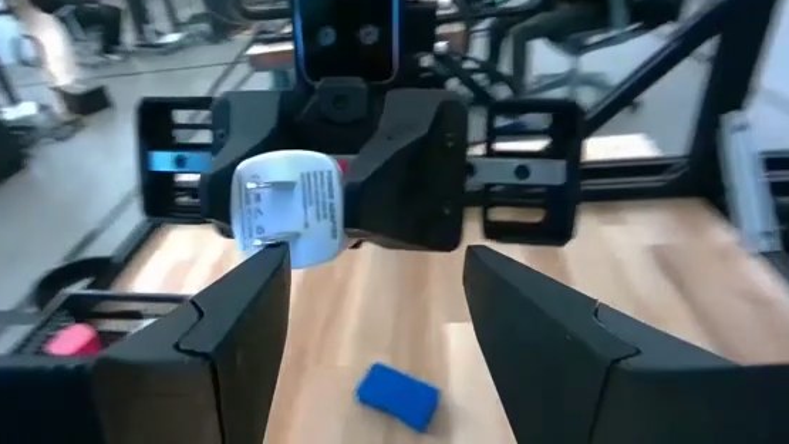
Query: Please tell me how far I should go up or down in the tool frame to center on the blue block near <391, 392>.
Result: A correction of 0.229 m down.
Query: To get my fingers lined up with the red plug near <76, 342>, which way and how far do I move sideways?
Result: My estimate is 0.268 m left.
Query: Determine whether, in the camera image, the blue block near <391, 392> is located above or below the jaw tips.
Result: In the camera image, the blue block near <391, 392> is below the jaw tips.
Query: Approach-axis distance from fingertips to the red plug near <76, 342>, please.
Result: Still 0.271 m.
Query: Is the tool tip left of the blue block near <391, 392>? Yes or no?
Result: Yes.
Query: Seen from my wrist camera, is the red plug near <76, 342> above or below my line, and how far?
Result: A correction of 0.235 m down.
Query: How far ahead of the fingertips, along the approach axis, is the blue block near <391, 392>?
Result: Around 0.203 m to go.
